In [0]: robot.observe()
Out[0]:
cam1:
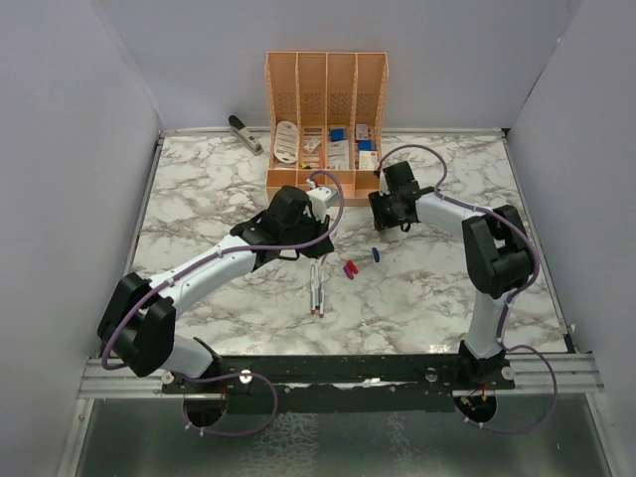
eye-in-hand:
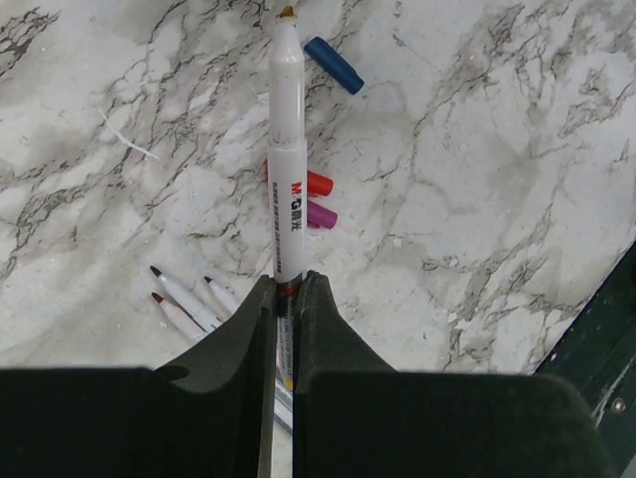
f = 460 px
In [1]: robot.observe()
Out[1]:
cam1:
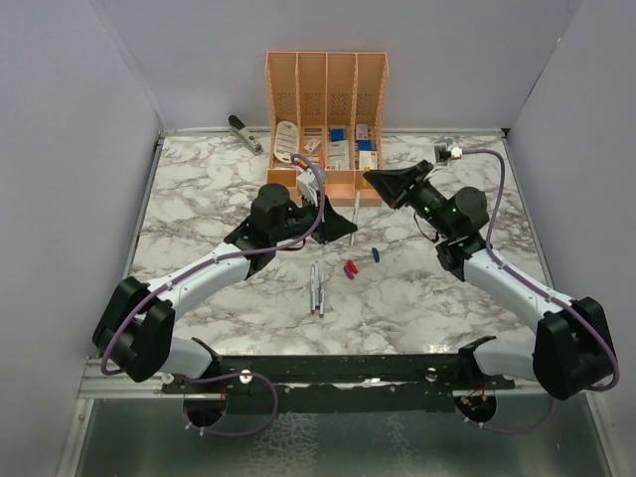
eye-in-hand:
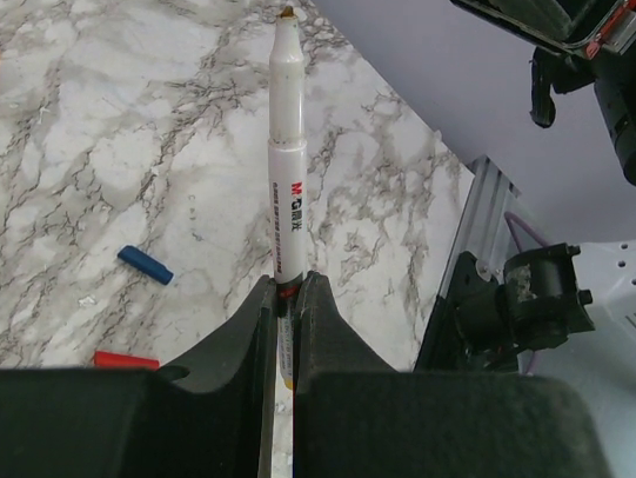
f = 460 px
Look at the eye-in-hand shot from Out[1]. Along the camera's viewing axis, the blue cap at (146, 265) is 0.33 m out.
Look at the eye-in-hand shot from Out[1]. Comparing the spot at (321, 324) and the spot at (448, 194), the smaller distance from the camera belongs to the spot at (321, 324).
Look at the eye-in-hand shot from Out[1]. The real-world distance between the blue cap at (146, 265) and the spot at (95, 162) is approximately 0.09 m.
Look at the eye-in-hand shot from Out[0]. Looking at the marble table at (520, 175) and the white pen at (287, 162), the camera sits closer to the white pen.
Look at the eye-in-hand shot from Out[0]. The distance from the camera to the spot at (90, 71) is 0.24 m.
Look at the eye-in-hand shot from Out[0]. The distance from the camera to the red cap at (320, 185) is 0.27 m.
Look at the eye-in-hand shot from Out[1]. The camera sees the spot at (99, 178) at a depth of 0.35 m.
